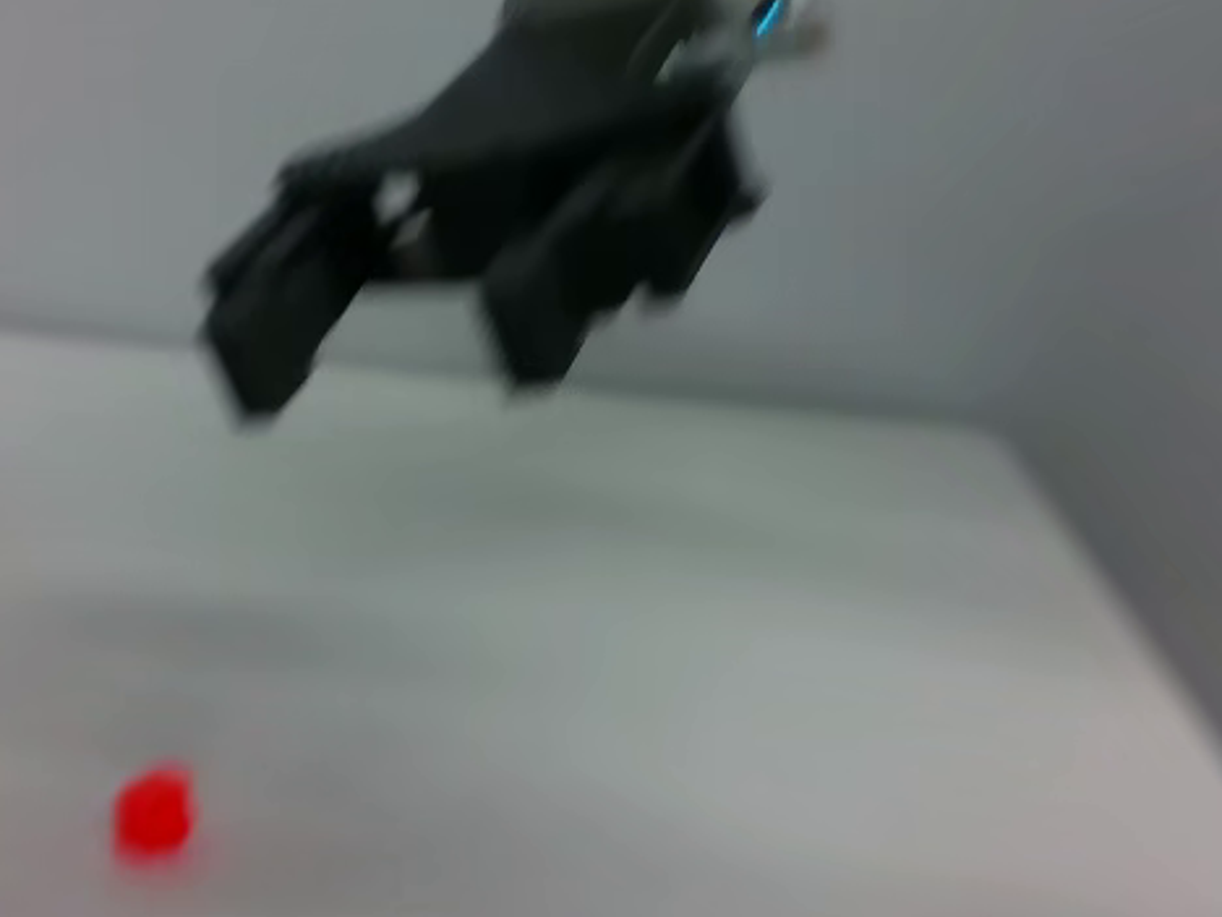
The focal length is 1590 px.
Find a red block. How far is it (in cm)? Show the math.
Pixel: (152, 813)
Edges: (154, 769), (154, 868)
Size in the image = 868 − 769 = 99 px
True size ≈ 2.3 cm
Depth = focal length × true size ÷ size in the image = 1590 × 2.3 ÷ 99 = 36.9 cm
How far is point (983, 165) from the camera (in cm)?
76.9
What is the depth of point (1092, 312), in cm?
77.8
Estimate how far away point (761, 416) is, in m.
0.780
